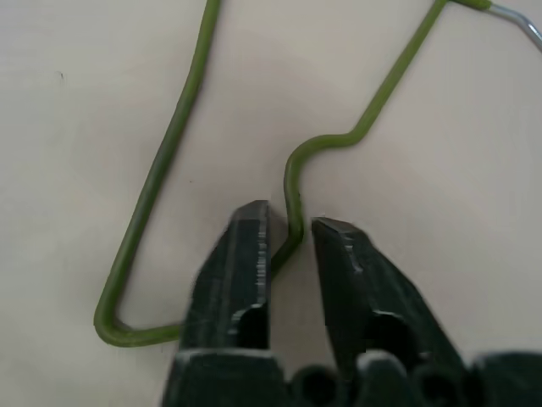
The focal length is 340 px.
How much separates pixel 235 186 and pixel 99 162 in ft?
0.139

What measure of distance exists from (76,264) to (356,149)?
9.8 centimetres

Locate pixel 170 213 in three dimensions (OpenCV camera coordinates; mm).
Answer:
(-30, 3, 103)

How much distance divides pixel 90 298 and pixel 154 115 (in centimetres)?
5.9

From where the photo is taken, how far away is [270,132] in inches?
4.48

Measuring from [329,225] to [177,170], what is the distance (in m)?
0.052

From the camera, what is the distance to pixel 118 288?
0.095 meters

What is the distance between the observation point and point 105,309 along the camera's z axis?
0.093m

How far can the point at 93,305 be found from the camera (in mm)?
94

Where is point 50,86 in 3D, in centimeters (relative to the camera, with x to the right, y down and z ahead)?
(-7.0, -3.8, 10.6)

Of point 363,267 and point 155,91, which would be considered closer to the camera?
point 363,267

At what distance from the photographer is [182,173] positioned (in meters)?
0.106

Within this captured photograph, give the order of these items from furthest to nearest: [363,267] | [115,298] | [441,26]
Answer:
1. [441,26]
2. [115,298]
3. [363,267]

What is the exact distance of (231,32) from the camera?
0.388 ft

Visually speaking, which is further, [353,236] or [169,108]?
[169,108]

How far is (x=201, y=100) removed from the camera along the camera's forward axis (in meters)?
0.112

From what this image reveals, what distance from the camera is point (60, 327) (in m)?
0.091

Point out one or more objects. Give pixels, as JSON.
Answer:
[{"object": "olive wire", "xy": [292, 225]}]
